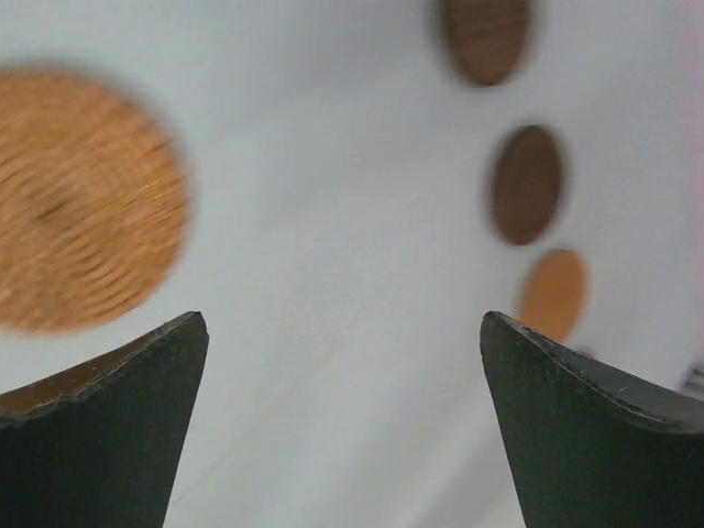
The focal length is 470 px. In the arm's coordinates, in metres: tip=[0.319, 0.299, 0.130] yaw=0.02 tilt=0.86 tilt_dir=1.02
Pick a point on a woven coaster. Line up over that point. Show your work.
Woven coaster: pixel (33, 198)
Spot straight below the gripper: (224, 263)
Gap right in the picture ≈ -0.080 m
Gap up in the picture ≈ 0.036 m
Picture right, in the arm's axes = (cos(yaw), sin(yaw)) = (cos(0.02), sin(0.02)) = (1.000, 0.020)
Picture up, in the arm's axes = (-sin(yaw), cos(yaw)) = (-0.020, 1.000)
Move = gap right × picture right + gap up × picture up = -0.080 × (1.000, 0.020) + 0.036 × (-0.020, 1.000) = (-0.081, 0.034) m
Goal = tip + move = (0.319, 0.299) + (-0.081, 0.034) = (0.238, 0.333) m
Length of the move = √((-0.081)² + 0.034²) = 0.088 m
Lined up already (within 0.02 m)? 0.088 ≥ 0.02, so no
